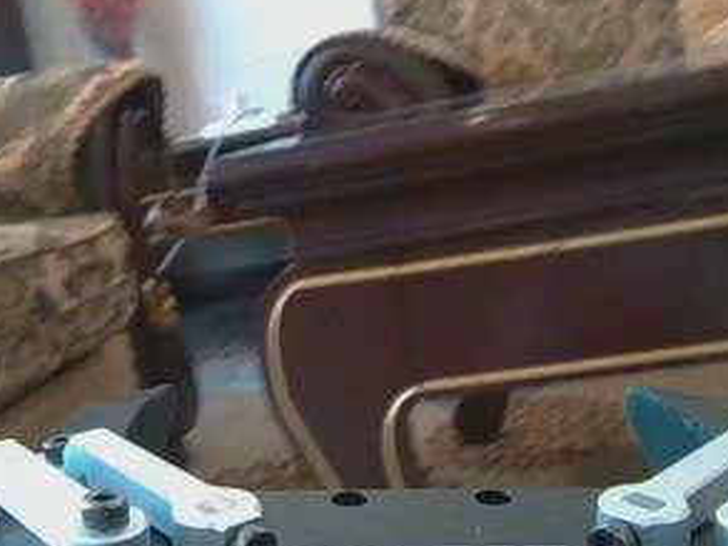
[INFO] larger camera distance pixel (21, 1) or pixel (671, 18): pixel (21, 1)
[INFO] larger camera distance pixel (322, 307) or pixel (512, 6): pixel (512, 6)
[INFO] larger camera distance pixel (81, 73) or pixel (198, 73): pixel (198, 73)
[INFO] pixel (390, 200) observed depth: 2.4 ft
[INFO] line length pixel (21, 1) to pixel (322, 307): 8.6 ft
